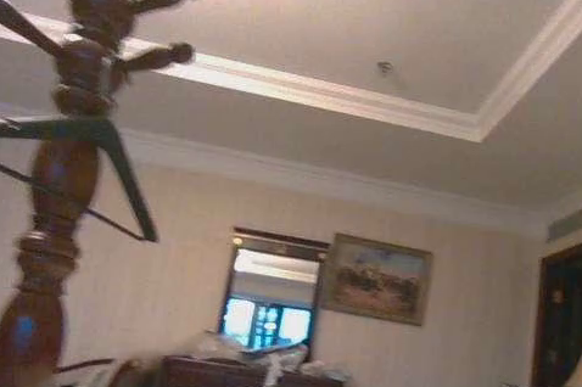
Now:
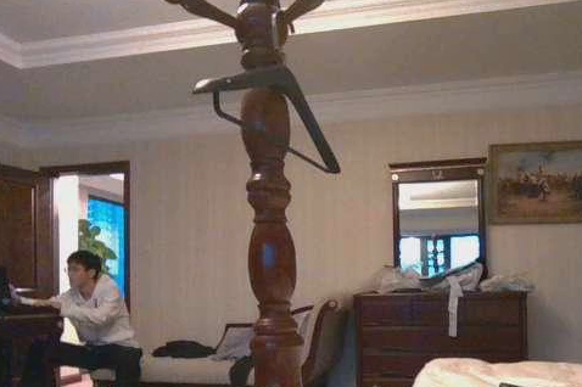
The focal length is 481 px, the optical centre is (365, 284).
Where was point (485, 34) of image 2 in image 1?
[348, 134]
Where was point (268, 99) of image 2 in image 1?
[76, 149]
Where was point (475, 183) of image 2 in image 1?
[316, 264]
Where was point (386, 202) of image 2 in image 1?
[222, 265]
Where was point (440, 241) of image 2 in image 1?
[273, 310]
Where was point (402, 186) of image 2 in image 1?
[243, 251]
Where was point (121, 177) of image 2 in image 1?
out of view
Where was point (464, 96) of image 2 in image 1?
[320, 182]
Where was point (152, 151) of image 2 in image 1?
out of view
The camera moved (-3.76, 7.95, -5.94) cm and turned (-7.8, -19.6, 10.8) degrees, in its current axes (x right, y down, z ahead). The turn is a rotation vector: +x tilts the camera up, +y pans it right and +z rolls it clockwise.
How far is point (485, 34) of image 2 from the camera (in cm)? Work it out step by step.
Match in image 1: (348, 134)
Lens distortion: small
Corrected for the turn = (348, 134) rotated by (7.8, 19.6, -10.8) degrees = (482, 41)
Parallax in y = 41 - 34 = 7 px, too small to triangulate
Depth by eye ≈ 300.3 cm
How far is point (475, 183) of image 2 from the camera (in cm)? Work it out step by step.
Match in image 1: (316, 264)
Lens distortion: small
Corrected for the turn = (316, 264) rotated by (7.8, 19.6, -10.8) degrees = (473, 190)
Parallax in y = 190 - 183 = 7 px, too small to triangulate
Depth by eye ≈ 367.7 cm
